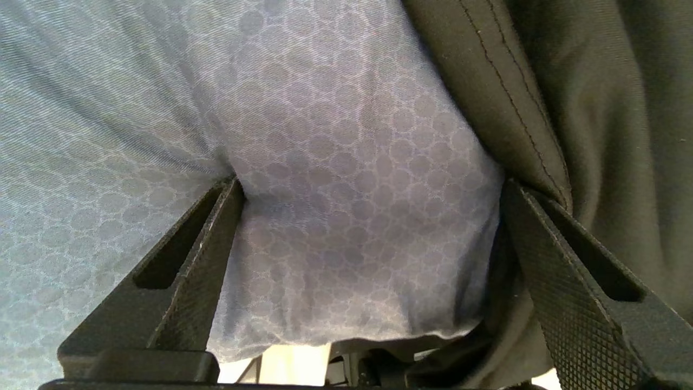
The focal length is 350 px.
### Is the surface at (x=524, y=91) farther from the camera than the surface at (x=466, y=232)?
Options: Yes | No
Yes

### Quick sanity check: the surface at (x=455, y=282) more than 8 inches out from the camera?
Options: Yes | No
No

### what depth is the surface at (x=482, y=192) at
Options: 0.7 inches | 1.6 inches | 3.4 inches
3.4 inches

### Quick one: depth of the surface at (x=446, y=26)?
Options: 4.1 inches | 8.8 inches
4.1 inches

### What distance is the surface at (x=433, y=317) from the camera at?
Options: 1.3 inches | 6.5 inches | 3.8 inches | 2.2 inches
3.8 inches

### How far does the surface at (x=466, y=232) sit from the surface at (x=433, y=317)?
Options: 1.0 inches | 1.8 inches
1.0 inches

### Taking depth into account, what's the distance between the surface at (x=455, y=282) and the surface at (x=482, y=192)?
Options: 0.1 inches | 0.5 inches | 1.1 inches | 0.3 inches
1.1 inches

